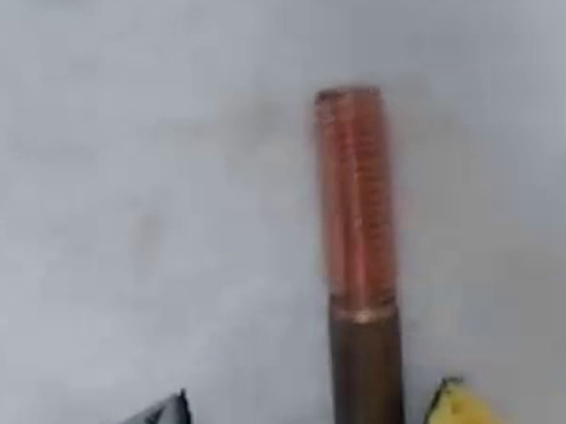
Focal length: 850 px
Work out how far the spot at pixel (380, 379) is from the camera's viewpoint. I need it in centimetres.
Around 13 cm.
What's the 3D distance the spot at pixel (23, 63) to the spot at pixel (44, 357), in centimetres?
Around 5 cm.
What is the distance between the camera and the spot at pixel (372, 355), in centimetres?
Around 13 cm.
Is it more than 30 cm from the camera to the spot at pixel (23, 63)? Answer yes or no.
No.
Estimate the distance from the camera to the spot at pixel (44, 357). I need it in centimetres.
Around 14 cm.
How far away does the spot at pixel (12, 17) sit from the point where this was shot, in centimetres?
Around 13 cm.
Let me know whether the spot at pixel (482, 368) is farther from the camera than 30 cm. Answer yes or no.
No.
